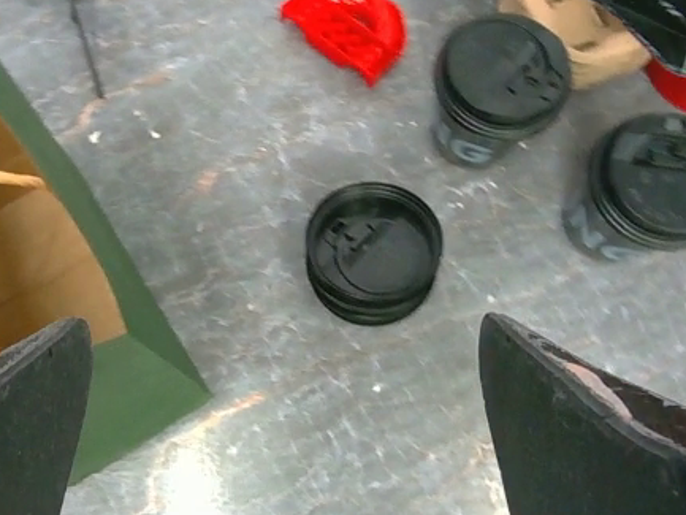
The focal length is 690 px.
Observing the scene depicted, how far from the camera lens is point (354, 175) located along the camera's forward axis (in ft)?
1.739

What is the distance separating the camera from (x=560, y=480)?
0.108 meters

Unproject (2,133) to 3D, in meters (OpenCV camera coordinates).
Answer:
(-0.220, -0.080, 0.423)

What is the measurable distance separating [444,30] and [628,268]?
23.8 centimetres

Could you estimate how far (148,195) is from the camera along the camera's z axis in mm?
514

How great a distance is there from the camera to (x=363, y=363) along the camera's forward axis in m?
0.492

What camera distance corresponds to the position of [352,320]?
1.568ft

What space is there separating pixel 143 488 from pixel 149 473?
0.036 feet

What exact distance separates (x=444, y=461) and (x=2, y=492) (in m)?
0.411

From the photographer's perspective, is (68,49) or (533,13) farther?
(68,49)

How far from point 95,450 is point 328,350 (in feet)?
0.574

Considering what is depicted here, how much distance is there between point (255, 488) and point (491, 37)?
340mm

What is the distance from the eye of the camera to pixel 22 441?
107 millimetres

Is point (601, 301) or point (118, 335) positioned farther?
point (601, 301)

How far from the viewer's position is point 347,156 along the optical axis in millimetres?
534

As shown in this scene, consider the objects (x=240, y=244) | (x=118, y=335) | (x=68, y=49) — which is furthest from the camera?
(x=68, y=49)

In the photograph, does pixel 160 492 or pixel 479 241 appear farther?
pixel 479 241

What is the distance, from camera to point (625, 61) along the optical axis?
0.495m

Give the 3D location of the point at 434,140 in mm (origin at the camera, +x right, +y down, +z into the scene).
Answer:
(71, -92, 541)

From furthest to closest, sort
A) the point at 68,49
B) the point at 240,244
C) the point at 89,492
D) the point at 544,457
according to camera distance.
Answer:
1. the point at 68,49
2. the point at 240,244
3. the point at 89,492
4. the point at 544,457

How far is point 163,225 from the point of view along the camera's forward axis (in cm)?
50.9

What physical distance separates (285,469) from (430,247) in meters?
0.181

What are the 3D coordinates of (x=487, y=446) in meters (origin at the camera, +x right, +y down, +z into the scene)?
(0.099, 0.130, 0.484)
